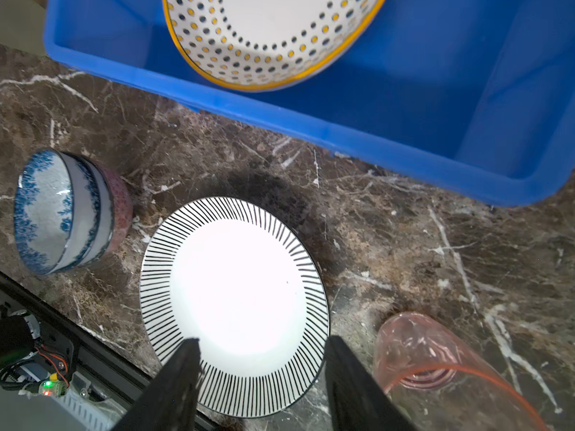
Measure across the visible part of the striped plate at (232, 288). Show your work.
Real size ≈ 20.3 cm
Edge pixels: (159, 226), (310, 385)
Apparent size = √((310 - 159)² + (385 - 226)²) = 219 px
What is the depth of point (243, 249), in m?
0.259
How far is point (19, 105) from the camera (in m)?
0.374
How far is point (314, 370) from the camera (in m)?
0.212
